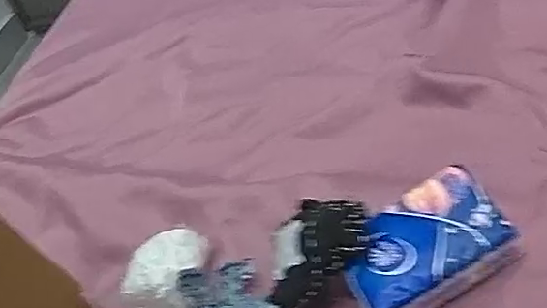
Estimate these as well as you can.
Question: In a top-to-bottom list of what's in the photo, would the tissue pack be placed ahead of the white soft ball?
Answer: yes

Question: To make the white soft ball's bounding box enclose the tissue pack as well, do you extend it on the right or left side?
Answer: right

Question: Starting above the white soft ball, does the gripper need to move right in the image to reach the tissue pack?
Answer: yes

